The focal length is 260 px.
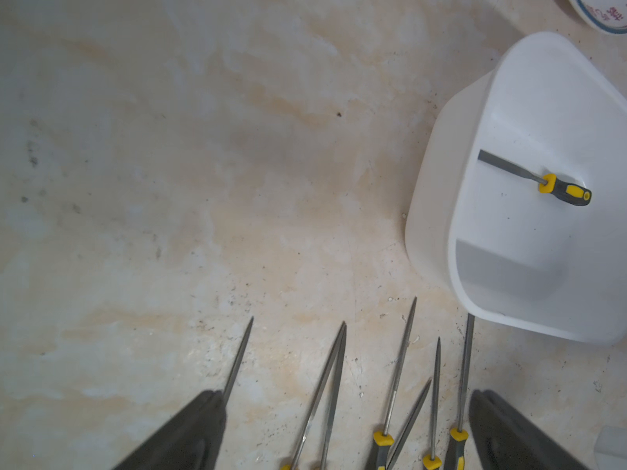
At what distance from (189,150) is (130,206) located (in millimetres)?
42

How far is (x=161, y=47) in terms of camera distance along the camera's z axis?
149 mm

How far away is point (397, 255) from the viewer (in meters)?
0.204

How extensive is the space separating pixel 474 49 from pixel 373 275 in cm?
18.5

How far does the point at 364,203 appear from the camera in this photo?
0.627 ft

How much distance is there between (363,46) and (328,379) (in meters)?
0.225

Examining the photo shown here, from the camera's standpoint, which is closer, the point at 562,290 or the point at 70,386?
the point at 70,386

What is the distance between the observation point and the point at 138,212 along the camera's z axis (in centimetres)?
15.5

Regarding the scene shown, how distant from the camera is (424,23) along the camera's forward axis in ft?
0.613

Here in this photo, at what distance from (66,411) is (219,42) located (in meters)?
0.211

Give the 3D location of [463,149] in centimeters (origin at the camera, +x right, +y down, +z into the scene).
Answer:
(8.3, -4.4, 14.1)

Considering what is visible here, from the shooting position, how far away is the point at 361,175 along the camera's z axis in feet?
0.616

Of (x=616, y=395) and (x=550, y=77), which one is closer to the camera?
(x=550, y=77)

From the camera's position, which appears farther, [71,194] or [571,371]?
[571,371]

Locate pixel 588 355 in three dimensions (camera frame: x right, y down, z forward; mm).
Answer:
(358, 147, 305)

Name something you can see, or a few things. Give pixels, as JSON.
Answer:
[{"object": "storage box", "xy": [430, 204]}]

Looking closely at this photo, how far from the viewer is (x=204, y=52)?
0.505 feet

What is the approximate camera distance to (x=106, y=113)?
0.478ft
